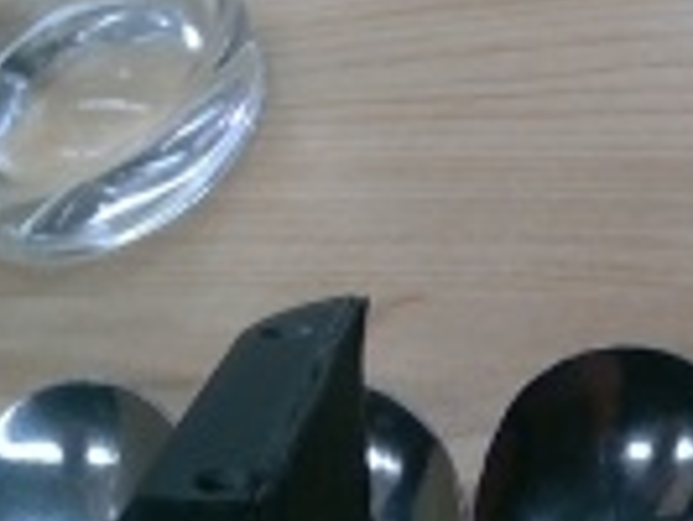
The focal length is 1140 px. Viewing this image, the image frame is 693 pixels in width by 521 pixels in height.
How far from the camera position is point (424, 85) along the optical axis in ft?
0.658

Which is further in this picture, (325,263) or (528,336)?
(325,263)

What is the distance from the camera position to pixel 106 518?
0.143 metres

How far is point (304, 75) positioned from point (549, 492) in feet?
0.352

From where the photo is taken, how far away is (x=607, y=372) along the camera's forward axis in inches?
5.16

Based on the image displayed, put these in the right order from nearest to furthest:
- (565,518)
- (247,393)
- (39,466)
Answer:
(247,393) → (565,518) → (39,466)

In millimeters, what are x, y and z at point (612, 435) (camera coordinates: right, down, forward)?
(31, 20, 127)

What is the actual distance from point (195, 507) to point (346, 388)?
2.7 centimetres

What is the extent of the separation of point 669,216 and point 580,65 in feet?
0.120

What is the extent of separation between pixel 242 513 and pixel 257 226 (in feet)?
0.406

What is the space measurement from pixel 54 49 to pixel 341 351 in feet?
0.372

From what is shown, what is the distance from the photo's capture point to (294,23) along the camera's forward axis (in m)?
0.221

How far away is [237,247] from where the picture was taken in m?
0.193

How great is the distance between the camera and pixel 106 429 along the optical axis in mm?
152

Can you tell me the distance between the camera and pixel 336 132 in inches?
7.90

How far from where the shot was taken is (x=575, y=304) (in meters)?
0.165

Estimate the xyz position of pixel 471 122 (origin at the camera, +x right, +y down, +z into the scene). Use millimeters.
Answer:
(22, -23, 192)

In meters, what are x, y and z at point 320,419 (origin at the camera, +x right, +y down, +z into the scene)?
(-0.002, 0.012, 0.087)

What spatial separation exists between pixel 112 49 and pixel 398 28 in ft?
0.167

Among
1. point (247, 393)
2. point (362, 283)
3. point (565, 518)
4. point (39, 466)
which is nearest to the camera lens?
point (247, 393)

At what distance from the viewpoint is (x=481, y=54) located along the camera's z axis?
0.658ft

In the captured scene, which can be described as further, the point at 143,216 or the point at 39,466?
the point at 143,216

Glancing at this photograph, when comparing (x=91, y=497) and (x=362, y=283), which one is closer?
(x=91, y=497)
